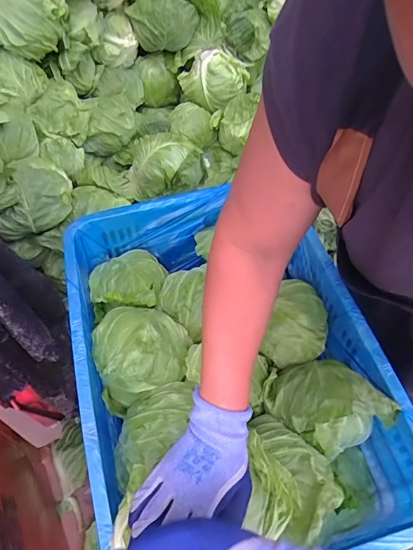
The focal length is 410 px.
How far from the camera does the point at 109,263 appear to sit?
2.539ft

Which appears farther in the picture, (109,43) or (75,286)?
(109,43)

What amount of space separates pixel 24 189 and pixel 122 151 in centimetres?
35.0

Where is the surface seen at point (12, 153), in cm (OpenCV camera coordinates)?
(-40.7, -25.4, 85.6)

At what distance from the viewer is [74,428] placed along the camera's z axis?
1164 mm

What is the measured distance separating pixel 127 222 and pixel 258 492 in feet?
1.61

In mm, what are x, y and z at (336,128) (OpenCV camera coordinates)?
(80, -90, 251)

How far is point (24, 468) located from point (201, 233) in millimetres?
806

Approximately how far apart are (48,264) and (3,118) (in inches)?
12.38

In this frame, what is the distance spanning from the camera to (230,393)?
0.44 meters

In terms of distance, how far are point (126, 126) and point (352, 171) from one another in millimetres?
928

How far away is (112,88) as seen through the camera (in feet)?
3.71

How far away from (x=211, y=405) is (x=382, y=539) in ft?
0.84

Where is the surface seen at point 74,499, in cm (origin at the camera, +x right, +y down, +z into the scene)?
(-34.7, 58.9, 106.9)

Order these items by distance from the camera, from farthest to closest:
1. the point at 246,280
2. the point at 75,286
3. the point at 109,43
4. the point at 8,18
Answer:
1. the point at 109,43
2. the point at 8,18
3. the point at 75,286
4. the point at 246,280

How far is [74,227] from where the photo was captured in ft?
2.34

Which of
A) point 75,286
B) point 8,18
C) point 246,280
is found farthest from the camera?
point 8,18

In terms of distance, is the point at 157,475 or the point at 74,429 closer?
the point at 157,475

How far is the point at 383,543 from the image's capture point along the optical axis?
0.47 m

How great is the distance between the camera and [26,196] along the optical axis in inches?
32.30

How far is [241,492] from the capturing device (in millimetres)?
425

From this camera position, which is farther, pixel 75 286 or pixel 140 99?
pixel 140 99

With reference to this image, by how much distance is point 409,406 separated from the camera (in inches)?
21.48
